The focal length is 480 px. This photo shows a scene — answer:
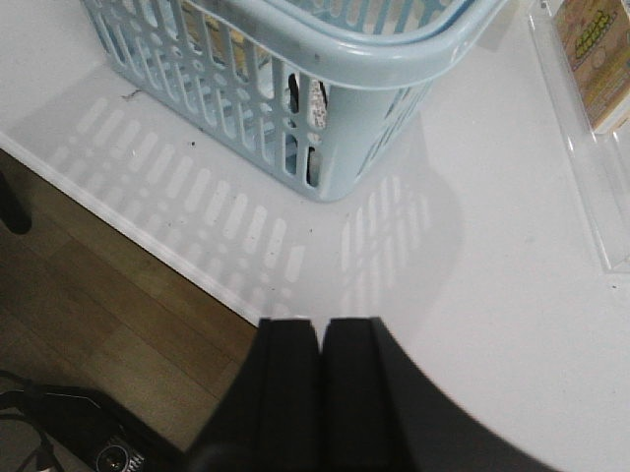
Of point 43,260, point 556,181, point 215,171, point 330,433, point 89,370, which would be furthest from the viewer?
point 43,260

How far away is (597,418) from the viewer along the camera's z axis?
0.34 metres

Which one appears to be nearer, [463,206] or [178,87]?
[178,87]

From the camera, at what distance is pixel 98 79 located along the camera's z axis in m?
0.43

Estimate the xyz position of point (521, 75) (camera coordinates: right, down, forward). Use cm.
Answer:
(21.0, -15.0, 49.1)

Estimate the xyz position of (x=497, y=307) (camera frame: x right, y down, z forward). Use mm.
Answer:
(140, 63, 368)

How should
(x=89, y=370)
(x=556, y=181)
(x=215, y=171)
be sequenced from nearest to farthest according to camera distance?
(x=215, y=171) < (x=556, y=181) < (x=89, y=370)

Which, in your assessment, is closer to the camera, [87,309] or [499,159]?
[499,159]

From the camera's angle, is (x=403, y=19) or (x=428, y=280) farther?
(x=403, y=19)

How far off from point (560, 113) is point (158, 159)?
1.231ft

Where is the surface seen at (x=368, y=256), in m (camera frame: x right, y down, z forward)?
(0.044, 0.025, 0.379)

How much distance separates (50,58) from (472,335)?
1.409ft

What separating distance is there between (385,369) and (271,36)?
180 mm

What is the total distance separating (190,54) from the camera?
1.074ft

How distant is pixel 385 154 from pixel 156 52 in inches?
7.97

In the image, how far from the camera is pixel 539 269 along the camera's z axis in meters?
0.39

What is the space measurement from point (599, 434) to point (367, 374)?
0.32m

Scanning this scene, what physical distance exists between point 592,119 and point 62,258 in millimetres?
1158

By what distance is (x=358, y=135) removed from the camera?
297 mm

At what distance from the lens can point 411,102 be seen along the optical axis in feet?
1.18

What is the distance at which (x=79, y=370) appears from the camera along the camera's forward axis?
1.08 m

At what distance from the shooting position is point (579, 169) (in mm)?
439

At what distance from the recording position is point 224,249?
370 mm
